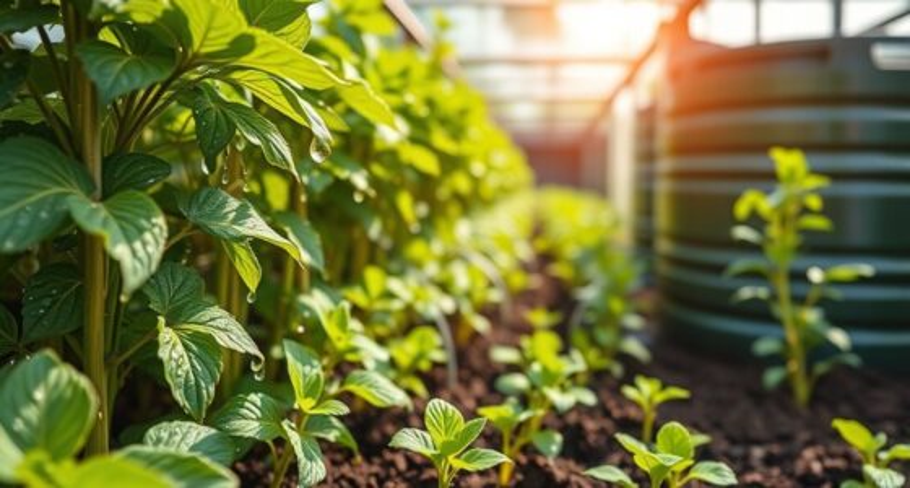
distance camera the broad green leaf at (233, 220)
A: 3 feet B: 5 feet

A: 3 feet

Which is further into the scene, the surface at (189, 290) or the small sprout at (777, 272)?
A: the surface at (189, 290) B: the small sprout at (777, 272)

B: the small sprout at (777, 272)

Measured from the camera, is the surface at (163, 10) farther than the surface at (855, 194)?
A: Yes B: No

B: No

